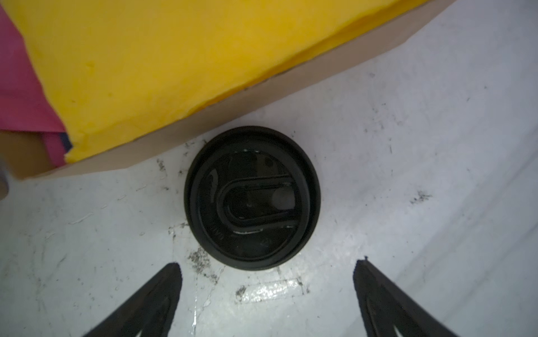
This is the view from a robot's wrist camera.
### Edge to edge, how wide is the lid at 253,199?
8.8 centimetres

